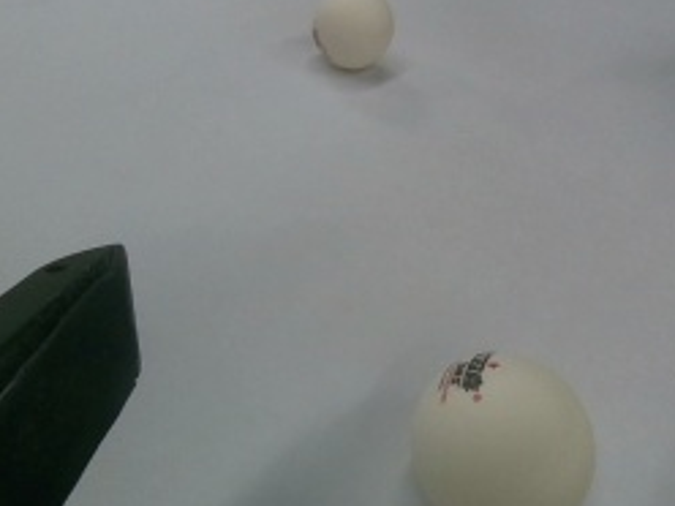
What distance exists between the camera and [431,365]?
17.3 cm

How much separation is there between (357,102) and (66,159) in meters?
0.13

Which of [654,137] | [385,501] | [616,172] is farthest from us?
[654,137]

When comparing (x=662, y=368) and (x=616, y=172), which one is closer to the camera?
(x=662, y=368)

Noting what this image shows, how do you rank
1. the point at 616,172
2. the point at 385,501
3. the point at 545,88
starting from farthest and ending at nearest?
1. the point at 545,88
2. the point at 616,172
3. the point at 385,501

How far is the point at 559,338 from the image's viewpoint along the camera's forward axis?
0.19m

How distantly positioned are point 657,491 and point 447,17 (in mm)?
296

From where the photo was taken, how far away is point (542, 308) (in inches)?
7.66

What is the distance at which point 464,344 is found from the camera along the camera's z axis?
0.590ft

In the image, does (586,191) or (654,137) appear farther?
(654,137)

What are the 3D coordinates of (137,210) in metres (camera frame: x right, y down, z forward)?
(-0.068, -0.015, 0.204)

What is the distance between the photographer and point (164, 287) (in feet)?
0.59

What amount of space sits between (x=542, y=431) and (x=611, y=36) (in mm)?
341

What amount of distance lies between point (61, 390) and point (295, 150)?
181 millimetres

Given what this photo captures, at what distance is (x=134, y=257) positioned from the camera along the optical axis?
189 mm

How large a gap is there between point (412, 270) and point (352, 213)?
0.03m

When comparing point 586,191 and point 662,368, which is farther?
point 586,191

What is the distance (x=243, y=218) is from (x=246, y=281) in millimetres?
29

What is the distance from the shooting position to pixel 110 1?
31.6cm

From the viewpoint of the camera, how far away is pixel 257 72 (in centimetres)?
28.2

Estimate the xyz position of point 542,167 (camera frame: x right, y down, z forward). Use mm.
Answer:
(90, -38, 254)

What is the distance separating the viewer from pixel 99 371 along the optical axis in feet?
0.25

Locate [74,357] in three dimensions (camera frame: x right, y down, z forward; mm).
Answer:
(-31, 12, 71)
